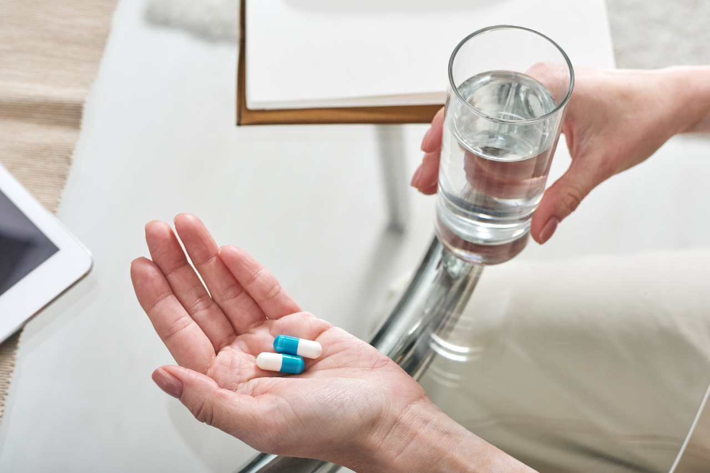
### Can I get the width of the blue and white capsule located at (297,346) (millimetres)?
8 mm.

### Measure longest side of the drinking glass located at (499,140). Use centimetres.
11.4 cm.

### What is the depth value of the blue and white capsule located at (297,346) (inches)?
13.3 in.

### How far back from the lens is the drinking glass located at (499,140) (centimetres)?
31.8 cm.

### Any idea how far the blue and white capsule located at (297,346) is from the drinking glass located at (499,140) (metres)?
0.137 m.

